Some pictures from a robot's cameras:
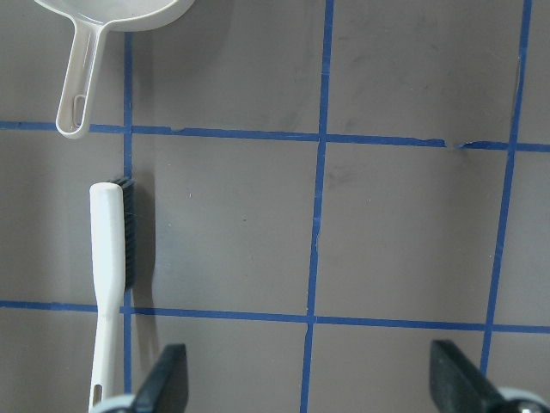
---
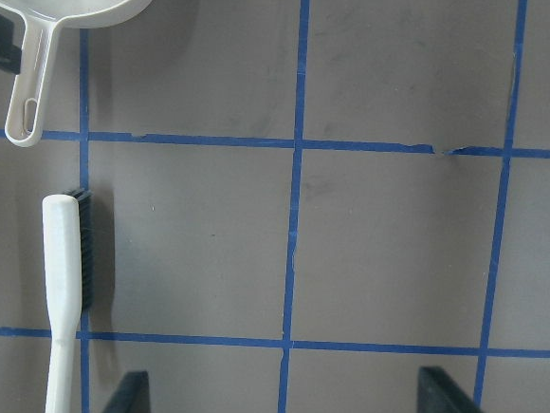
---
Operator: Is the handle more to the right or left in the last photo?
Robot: Left.
